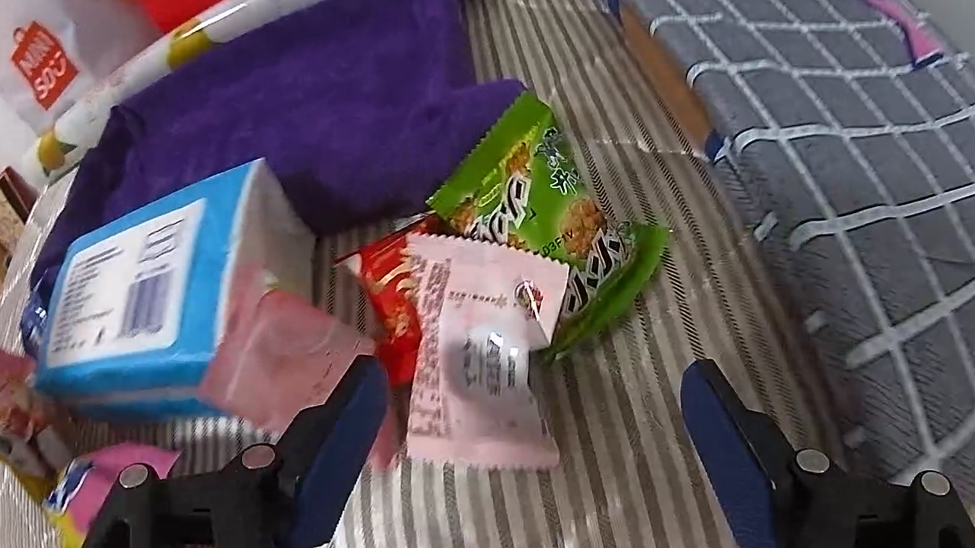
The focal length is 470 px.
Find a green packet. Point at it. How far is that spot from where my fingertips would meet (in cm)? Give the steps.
Where the fingertips would meet: at (538, 370), depth ≈ 12.9 cm
Green packet: at (546, 216), depth ≈ 14.2 cm
Ahead = object depth - fingertip depth = 14.2 - 12.9 = 1.3 cm
Right of the fingertips ≈ 0.3 cm
Down from the fingertips ≈ -4.4 cm
Straight-line distance = sqrt(ahead^2 + right^2 + down^2) = sqrt(1.3^2 + 0.3^2 + (-4.4)^2) = 4.6 cm
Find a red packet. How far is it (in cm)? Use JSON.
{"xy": [393, 287], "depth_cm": 16.4}
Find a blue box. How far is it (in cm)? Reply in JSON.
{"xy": [145, 287], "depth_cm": 13.3}
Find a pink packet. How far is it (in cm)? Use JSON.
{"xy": [479, 369], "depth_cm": 13.8}
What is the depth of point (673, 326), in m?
0.165
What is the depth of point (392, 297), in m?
0.163
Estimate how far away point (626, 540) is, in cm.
12.5
